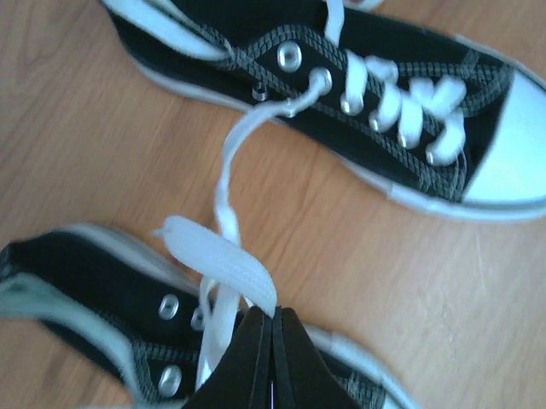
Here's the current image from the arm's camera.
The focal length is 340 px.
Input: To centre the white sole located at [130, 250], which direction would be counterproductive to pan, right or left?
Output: right
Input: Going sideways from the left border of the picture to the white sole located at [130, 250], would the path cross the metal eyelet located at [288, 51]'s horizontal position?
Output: no
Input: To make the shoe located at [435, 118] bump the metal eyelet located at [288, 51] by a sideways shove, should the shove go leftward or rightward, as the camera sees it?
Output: leftward
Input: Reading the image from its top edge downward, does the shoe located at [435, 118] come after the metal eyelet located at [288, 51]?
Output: yes
